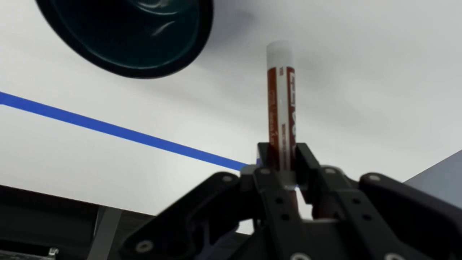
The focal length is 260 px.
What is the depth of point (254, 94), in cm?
32.0
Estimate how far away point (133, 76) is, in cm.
19.4
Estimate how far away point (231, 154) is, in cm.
41.0
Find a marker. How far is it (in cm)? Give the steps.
Pixel: (281, 105)
Opposite edges: (280, 41), (283, 170)
Span in the image = sqrt((283 - 280)^2 + (170 - 41)^2) = 129 px
Actual span ≈ 8.3 cm
Depth = focal length * actual span / span in the image = 260 * 8.3 / 129 = 16.7 cm
